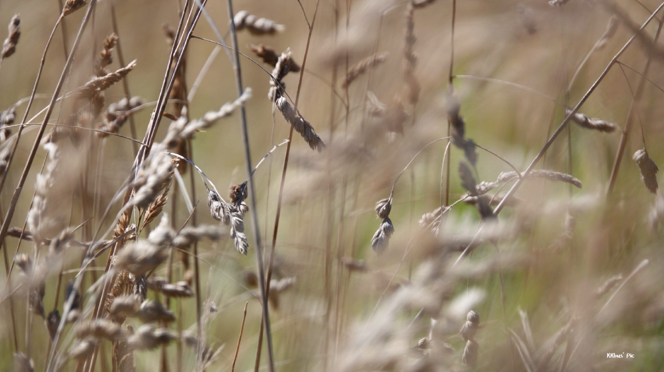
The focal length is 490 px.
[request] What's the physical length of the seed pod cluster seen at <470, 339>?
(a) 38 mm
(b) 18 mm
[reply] b
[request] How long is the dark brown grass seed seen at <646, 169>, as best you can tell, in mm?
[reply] 16 mm
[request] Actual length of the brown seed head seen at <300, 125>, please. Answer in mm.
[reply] 20 mm
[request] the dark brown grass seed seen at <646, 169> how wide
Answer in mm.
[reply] 6 mm
